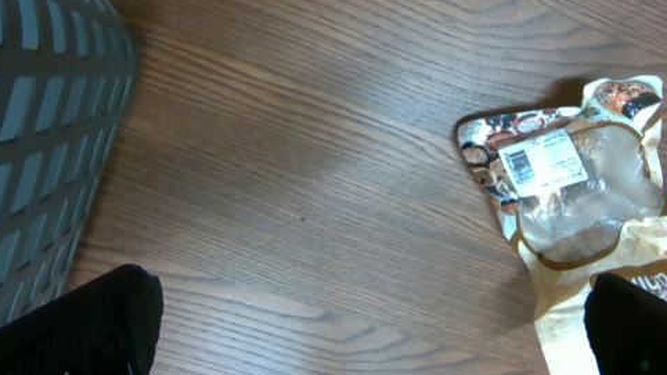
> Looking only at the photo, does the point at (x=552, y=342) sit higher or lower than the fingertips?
lower
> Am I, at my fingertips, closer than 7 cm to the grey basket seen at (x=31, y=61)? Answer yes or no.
no
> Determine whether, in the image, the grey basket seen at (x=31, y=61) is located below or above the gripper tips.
above
